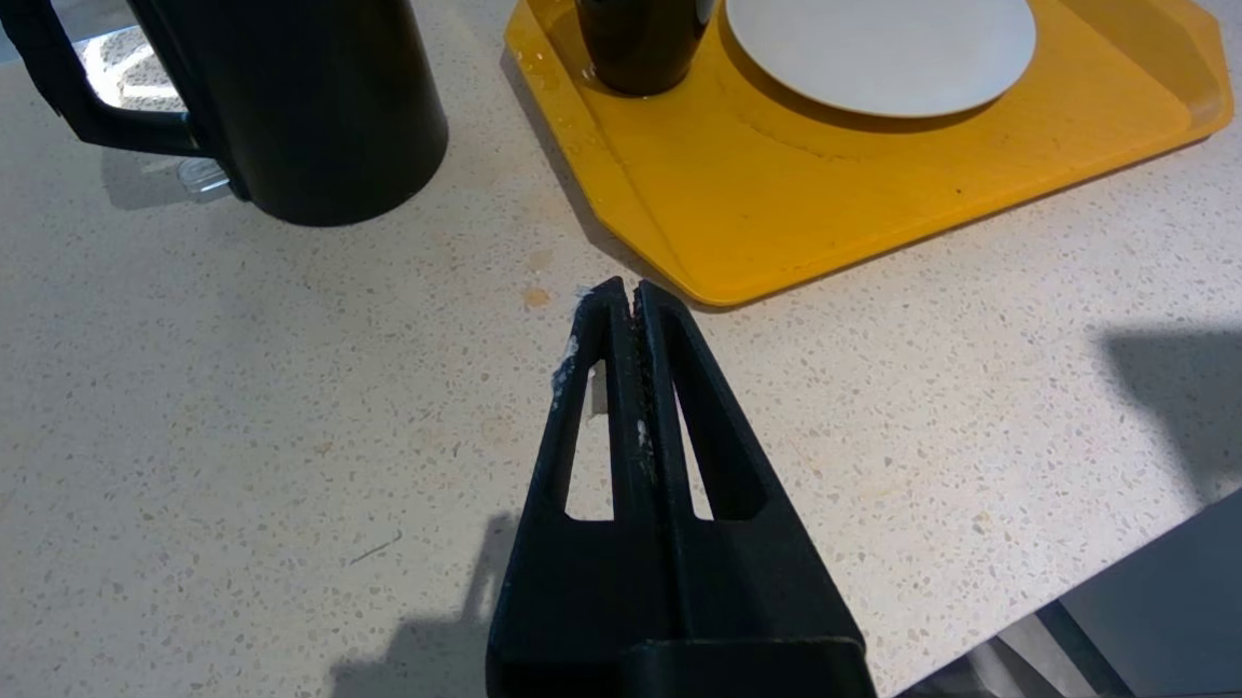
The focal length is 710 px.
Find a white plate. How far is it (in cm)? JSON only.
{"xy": [882, 23], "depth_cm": 47.4}
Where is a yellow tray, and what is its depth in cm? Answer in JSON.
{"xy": [758, 187], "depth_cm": 41.9}
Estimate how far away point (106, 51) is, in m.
0.499
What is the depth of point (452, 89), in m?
0.473
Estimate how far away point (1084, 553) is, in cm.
31.0
